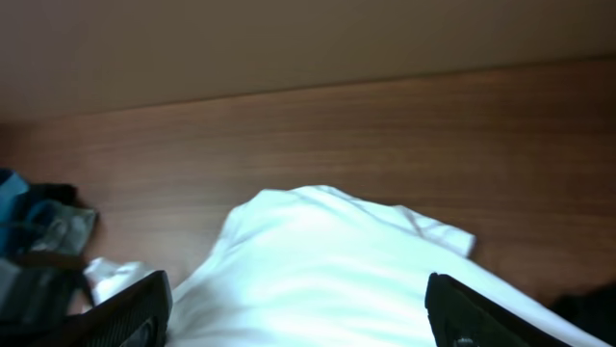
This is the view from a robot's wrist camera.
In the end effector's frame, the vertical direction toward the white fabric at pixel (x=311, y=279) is down.
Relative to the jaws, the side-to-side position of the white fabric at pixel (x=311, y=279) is 0.7 centimetres right.
